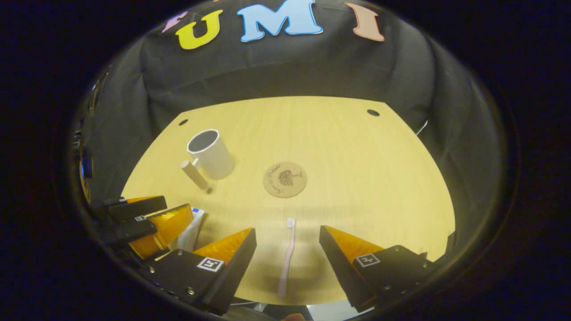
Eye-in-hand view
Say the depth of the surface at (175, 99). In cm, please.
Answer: 62.5 cm.
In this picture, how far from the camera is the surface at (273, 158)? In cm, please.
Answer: 33.5 cm.
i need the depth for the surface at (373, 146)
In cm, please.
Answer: 34.4 cm.
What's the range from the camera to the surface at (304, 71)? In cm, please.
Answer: 48.7 cm.
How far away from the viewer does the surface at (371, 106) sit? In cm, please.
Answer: 50.7 cm.
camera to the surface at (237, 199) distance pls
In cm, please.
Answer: 26.4 cm.
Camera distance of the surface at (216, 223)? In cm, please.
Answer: 22.9 cm.
